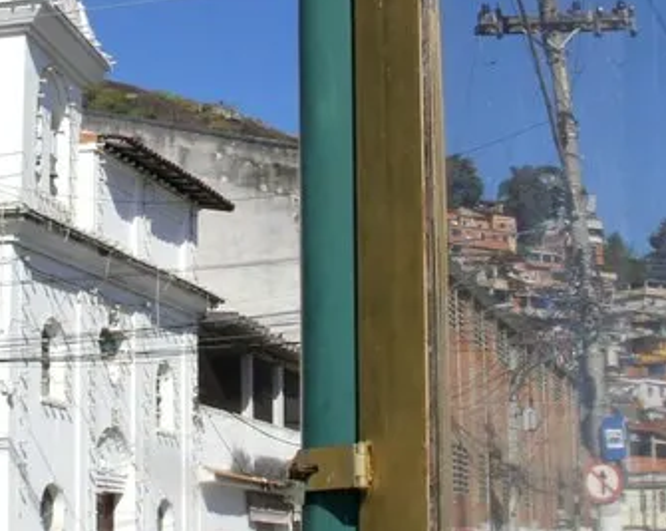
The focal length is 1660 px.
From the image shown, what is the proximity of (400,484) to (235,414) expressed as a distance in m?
26.8

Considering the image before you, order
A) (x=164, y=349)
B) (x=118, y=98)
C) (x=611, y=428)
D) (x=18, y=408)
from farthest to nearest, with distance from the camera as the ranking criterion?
(x=118, y=98)
(x=164, y=349)
(x=18, y=408)
(x=611, y=428)

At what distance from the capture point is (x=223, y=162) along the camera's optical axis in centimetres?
3360

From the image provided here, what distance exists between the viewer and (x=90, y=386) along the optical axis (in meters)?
23.0

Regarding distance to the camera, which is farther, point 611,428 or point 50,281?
point 50,281

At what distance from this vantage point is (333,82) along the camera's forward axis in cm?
165

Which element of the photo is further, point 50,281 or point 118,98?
point 118,98

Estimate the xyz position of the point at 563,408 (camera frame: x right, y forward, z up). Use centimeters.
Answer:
(22, 163, -14)

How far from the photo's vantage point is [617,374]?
160 cm

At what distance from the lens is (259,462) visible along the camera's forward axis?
29024 millimetres

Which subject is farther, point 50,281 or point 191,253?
point 191,253

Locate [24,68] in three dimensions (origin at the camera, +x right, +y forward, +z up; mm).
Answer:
(-4054, 21702, 2587)

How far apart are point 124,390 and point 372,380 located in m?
22.7

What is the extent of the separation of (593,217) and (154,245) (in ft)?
78.9

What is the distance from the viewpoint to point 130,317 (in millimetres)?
24406

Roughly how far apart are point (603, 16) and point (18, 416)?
767 inches

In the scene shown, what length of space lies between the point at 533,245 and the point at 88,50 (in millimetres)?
22556

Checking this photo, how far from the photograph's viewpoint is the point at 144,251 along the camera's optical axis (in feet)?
82.4

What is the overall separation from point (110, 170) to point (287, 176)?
9.11 meters

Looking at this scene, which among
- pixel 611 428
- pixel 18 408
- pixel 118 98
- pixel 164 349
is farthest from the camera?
pixel 118 98

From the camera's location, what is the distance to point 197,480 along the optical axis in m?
26.0

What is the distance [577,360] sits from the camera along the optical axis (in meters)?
1.64

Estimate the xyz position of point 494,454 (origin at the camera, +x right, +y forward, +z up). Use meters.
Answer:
(0.16, 1.69, -0.19)
